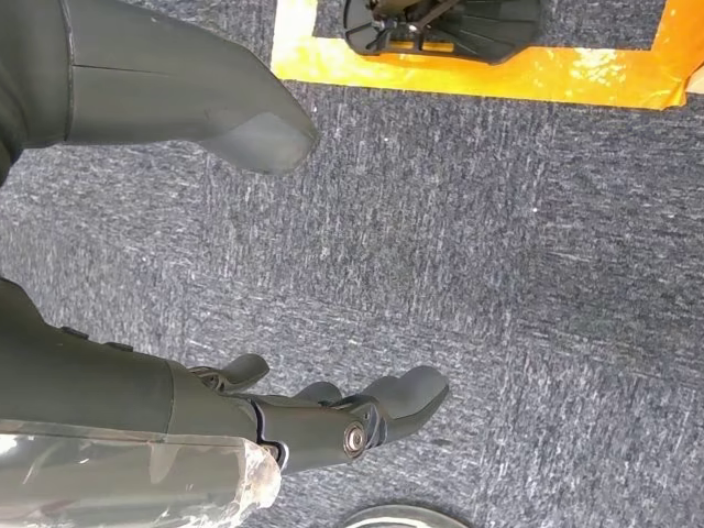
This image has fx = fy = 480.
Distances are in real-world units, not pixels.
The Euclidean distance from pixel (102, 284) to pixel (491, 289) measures 651 mm.
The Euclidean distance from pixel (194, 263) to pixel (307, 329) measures 217 mm.
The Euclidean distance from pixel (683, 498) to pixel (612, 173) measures 388 mm.
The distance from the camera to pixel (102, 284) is 812 mm.
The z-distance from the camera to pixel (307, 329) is 699 mm.
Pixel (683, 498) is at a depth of 574 mm.
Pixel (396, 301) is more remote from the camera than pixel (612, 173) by 96 mm.
